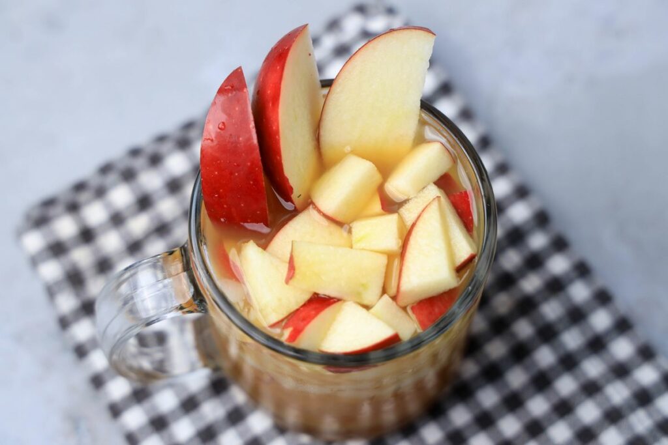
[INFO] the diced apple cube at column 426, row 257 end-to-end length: 1.2 inches
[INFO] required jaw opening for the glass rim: 3.2 inches
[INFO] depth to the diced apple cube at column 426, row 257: 14.1 inches
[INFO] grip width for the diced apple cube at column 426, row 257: 0.6 inches
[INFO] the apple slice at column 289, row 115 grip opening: 0.7 inches
